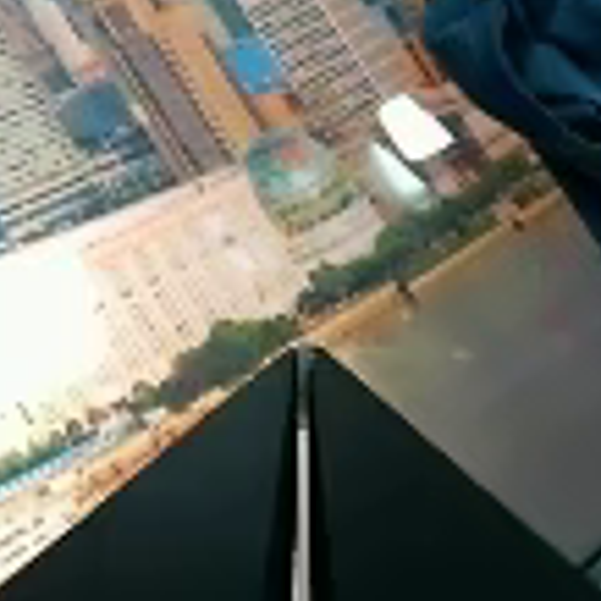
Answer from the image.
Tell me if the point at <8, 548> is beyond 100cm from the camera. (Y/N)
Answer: N
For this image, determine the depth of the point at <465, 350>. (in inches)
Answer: 28.0in
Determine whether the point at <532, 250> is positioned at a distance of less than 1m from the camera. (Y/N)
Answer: Y
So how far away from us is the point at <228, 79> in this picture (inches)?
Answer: 27.4in
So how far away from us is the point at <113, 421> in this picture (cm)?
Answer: 59.4cm
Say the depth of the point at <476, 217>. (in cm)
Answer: 74.7cm
